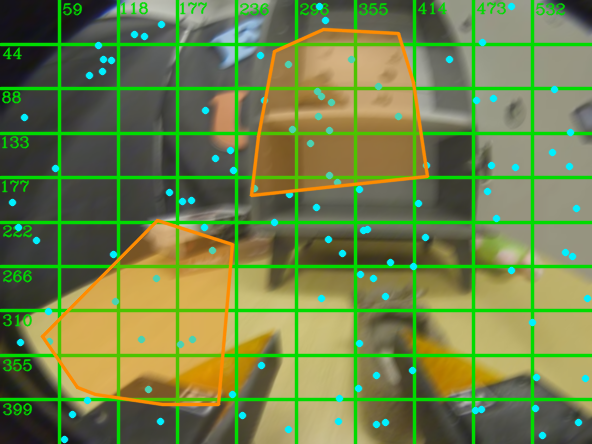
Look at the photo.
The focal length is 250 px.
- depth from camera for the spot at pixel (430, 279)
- ~427 millimetres
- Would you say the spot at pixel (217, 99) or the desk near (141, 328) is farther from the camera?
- the spot at pixel (217, 99)
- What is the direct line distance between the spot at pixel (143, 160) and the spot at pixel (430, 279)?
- ~1104 millimetres
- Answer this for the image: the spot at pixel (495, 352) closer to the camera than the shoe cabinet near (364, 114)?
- yes
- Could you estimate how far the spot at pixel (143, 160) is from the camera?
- ~883 millimetres
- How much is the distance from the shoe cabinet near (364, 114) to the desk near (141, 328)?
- ~505 millimetres
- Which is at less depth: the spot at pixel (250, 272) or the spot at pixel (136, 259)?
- the spot at pixel (250, 272)
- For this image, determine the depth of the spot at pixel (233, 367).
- ~100 millimetres
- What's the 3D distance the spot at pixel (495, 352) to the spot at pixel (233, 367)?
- ~298 millimetres
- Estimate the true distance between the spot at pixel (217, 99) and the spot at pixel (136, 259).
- ~790 millimetres
